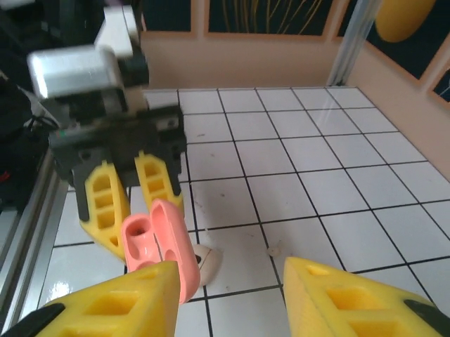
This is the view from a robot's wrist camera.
How far to the left or right of where the gripper is pointing is the beige earbud near <273, 249>? A rough figure will do. Tell me briefly.
That's 67 mm to the right.
Horizontal alignment with the beige pebble-like case near <209, 258> requires moving which way, left or right? Tell me briefly.
For the beige pebble-like case near <209, 258>, it's left.
how far till the fingertips are even with the beige earbud near <273, 249>
A rough figure will do. Tell me briefly.
About 240 mm along the axis.
